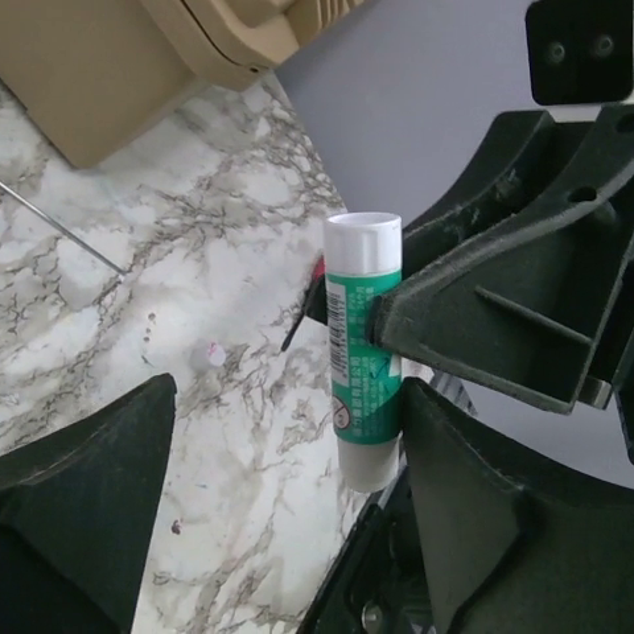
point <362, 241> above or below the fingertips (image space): above
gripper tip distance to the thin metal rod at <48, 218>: 11.4 inches
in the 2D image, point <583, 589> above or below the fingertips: below
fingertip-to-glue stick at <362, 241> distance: 2.0 inches
